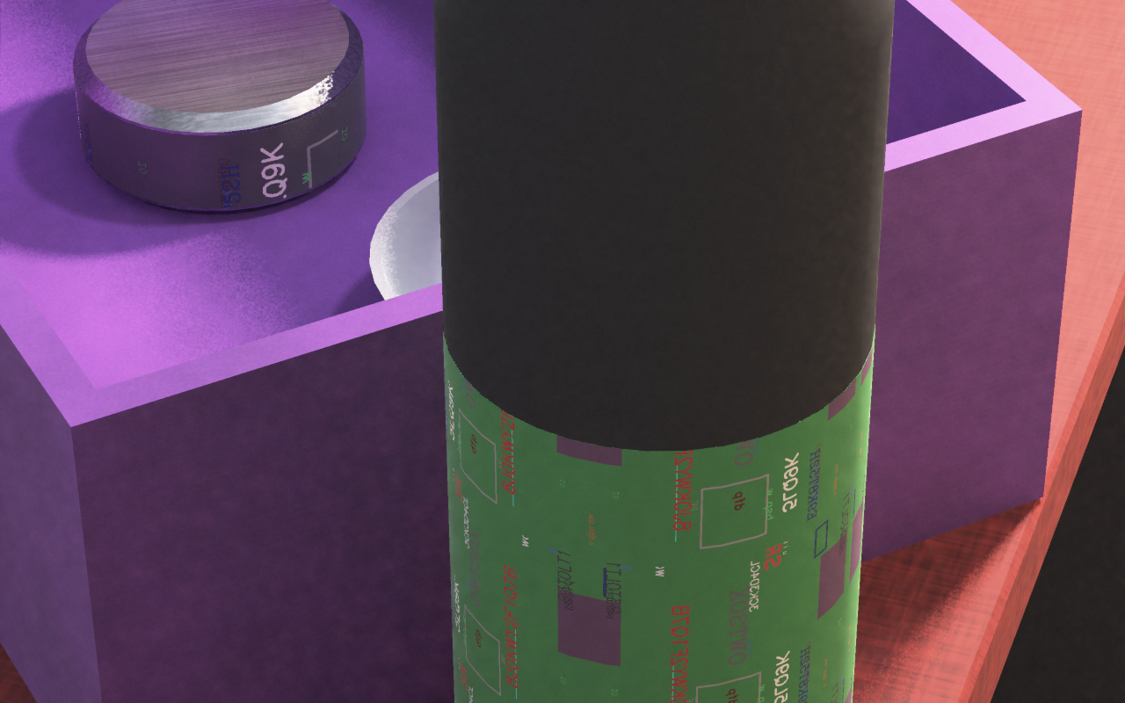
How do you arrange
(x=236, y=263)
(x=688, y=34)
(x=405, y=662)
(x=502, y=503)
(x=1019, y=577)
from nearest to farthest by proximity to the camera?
(x=688, y=34) < (x=502, y=503) < (x=405, y=662) < (x=1019, y=577) < (x=236, y=263)

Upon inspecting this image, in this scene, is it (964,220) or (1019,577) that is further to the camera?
(1019,577)

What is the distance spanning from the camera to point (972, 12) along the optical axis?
3.614 ft

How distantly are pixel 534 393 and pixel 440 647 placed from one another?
16.7 centimetres

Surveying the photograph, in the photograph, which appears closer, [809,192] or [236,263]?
[809,192]

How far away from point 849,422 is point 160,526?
163 mm

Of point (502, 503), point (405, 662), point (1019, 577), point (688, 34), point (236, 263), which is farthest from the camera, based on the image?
point (236, 263)

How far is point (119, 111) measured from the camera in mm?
993

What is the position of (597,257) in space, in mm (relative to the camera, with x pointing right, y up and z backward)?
(6, 18, -649)

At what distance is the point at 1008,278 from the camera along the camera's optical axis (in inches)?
33.66

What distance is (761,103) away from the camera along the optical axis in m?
0.63

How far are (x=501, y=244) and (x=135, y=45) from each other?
0.38 meters

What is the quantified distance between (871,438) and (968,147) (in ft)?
0.27

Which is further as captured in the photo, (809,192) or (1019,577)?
(1019,577)

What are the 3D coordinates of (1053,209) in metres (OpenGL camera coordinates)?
(0.120, 0.035, -0.849)

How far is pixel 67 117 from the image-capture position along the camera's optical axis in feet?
3.44

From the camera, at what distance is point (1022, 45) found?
108.6 cm

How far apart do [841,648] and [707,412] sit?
0.09 meters

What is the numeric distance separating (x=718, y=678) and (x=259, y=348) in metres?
0.13

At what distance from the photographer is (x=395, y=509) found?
0.80 metres

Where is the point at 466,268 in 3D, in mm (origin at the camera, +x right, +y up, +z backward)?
(-19, 16, -675)

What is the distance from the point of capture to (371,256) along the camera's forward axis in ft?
3.10

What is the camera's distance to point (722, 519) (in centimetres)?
68.6
